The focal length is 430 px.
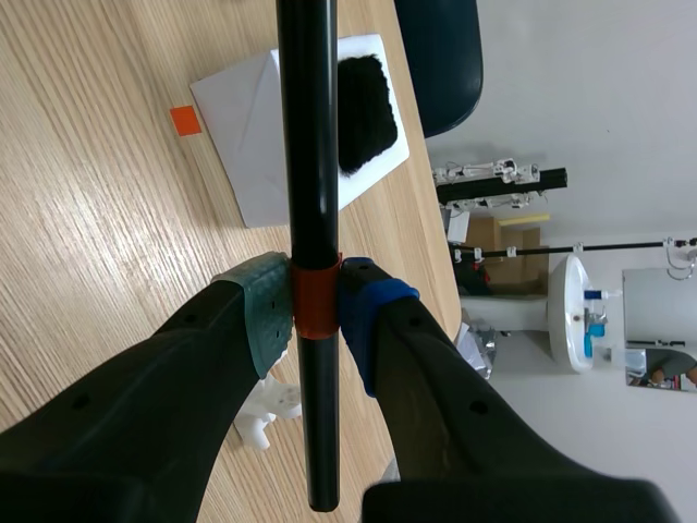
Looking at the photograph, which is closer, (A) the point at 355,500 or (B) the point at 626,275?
(A) the point at 355,500

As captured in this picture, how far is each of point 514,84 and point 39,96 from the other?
1577 mm

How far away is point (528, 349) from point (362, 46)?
235.8 centimetres

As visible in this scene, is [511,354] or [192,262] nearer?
[192,262]

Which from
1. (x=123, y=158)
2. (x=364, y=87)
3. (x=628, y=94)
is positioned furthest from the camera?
(x=628, y=94)

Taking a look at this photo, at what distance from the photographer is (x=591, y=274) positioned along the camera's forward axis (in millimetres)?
2344

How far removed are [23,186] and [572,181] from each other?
6.970 ft

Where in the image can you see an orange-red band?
[315,302]

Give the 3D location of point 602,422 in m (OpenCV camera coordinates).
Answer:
(1.228, 0.809, 2.087)

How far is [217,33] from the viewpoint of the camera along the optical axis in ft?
1.039

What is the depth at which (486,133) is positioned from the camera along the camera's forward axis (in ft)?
5.758

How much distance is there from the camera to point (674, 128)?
1530mm

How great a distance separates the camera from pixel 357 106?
311 mm

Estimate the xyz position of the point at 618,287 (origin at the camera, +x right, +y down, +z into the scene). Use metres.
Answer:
(1.406, 0.150, 2.256)

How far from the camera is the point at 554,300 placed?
2.057 metres

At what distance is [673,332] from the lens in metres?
2.060

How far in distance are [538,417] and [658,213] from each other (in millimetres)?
1197

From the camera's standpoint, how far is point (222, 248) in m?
0.314
